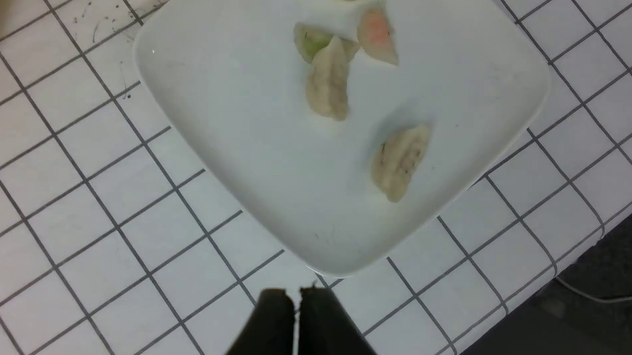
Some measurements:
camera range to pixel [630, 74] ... 474 millimeters
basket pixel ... basket not visible
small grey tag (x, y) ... not in this picture
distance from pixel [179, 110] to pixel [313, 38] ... 107 millimeters
